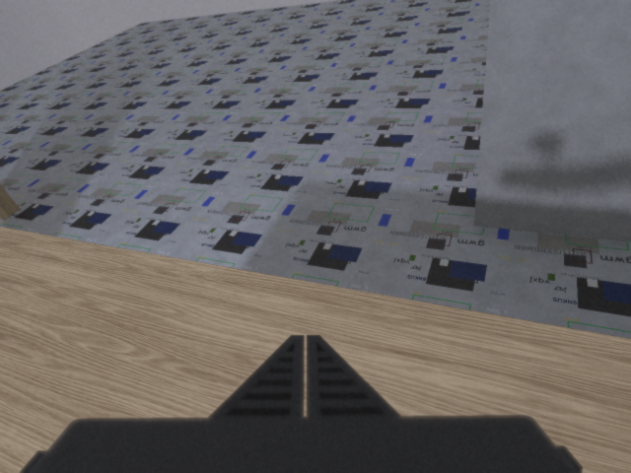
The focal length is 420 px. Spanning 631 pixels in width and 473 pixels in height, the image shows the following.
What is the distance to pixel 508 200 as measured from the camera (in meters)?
1.27

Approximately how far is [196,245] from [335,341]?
134.7cm

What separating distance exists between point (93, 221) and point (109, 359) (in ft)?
5.65

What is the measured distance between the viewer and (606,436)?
0.748 ft

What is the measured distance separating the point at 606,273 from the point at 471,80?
1.44 m

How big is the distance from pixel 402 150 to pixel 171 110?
1.64m

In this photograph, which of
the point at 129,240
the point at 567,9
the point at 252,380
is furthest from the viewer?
the point at 129,240

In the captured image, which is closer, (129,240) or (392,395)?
(392,395)

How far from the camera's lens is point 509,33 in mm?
988

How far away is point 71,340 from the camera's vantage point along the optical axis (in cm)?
35.5

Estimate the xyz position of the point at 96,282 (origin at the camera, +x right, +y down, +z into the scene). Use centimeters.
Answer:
(-21.2, 4.4, 40.9)

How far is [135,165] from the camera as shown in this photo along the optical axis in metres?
2.20

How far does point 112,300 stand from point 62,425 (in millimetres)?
117

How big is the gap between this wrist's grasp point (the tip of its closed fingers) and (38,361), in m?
0.32

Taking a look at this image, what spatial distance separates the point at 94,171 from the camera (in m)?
2.23

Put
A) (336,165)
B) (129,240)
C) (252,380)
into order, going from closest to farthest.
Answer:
(252,380), (129,240), (336,165)

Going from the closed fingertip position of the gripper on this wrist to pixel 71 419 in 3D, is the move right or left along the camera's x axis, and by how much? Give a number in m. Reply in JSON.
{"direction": "left", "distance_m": 0.168}

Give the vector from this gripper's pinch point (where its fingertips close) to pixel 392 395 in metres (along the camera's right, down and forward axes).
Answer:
(0.052, 0.069, 0.141)

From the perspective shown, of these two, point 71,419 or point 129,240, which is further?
point 129,240

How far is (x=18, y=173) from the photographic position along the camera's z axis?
7.838 feet

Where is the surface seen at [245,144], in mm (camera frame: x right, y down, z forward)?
(-359, -469, 2150)

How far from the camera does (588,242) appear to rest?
1.24 meters

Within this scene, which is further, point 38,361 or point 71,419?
point 38,361

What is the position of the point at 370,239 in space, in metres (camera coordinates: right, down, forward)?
(0.184, 0.012, 1.423)

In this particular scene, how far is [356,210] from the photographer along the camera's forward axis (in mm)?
1561

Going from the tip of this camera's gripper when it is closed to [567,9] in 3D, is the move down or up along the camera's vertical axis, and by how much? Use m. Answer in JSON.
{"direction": "up", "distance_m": 0.525}

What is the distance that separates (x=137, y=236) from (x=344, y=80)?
1576 millimetres
